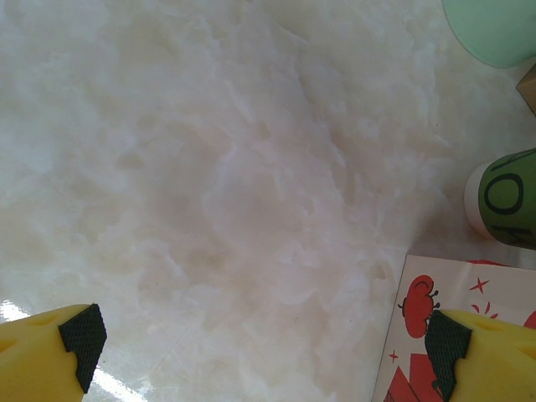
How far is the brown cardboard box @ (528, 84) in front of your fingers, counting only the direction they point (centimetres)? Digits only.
20.2

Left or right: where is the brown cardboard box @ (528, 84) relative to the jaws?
right

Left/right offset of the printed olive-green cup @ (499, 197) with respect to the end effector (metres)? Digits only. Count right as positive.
0.153

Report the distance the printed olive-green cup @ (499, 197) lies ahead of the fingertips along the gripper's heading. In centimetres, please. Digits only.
12.6

